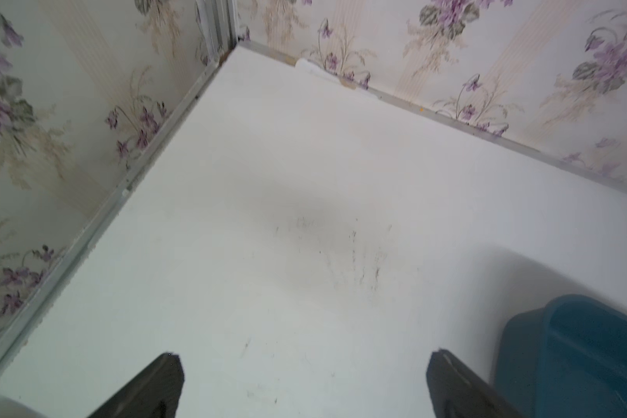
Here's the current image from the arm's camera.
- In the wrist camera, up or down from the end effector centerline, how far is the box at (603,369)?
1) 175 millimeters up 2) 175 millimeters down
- 2
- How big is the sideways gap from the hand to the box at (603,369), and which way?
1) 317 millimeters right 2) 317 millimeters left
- 1
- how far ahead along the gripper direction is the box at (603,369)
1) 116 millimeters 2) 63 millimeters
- 1
